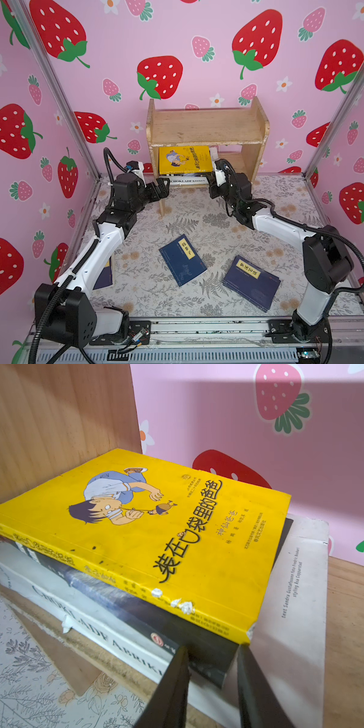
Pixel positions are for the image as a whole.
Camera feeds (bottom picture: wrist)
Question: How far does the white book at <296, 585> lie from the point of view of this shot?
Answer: 5.8 in

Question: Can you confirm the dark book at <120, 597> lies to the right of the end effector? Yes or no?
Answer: No

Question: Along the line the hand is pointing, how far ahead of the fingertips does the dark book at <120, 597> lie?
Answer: 1.2 in

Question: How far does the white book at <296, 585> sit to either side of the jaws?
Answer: 2.4 in to the right

